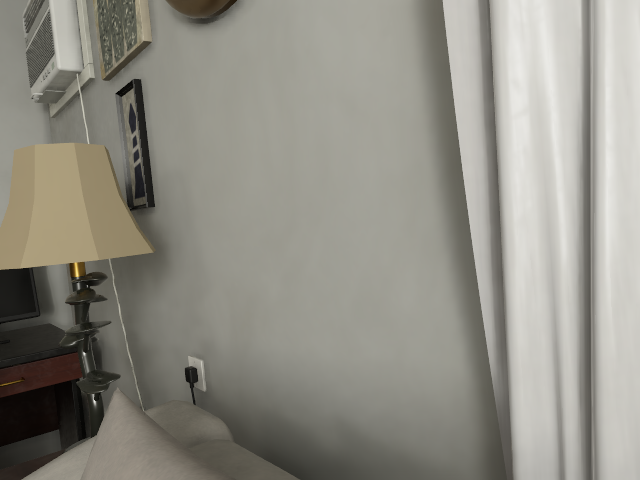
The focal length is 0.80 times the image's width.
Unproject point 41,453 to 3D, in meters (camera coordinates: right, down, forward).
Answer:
(-1.297, 0.994, 2.415)

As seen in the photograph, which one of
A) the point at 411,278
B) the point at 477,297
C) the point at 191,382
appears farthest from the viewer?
the point at 191,382

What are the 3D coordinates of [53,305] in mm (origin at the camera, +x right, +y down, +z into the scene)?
(-1265, 311, 2461)

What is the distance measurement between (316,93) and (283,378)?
1.854 ft

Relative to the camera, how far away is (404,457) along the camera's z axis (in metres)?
0.806

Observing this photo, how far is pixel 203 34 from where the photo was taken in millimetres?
1177

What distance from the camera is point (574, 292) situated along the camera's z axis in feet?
1.567

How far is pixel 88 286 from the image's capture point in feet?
4.004

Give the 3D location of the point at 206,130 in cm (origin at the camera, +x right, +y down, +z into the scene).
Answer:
(-26.6, -25.6, 121.4)

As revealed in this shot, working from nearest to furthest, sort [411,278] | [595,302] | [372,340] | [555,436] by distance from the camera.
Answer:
[595,302] → [555,436] → [411,278] → [372,340]

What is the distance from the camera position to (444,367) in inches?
28.52

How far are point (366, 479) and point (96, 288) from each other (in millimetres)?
1593

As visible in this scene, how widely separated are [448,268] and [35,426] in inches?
93.41

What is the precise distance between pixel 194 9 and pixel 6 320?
1.590 meters

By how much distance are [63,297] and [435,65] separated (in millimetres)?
2329

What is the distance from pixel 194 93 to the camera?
4.077 ft

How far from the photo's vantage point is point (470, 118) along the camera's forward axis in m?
0.546

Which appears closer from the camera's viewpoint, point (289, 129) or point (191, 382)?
point (289, 129)

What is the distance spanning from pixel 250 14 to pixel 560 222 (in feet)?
2.546

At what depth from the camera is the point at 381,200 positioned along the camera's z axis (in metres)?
0.788

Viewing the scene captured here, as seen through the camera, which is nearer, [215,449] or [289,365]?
[215,449]

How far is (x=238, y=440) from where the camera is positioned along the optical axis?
1248 millimetres

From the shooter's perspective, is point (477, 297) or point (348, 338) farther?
point (348, 338)
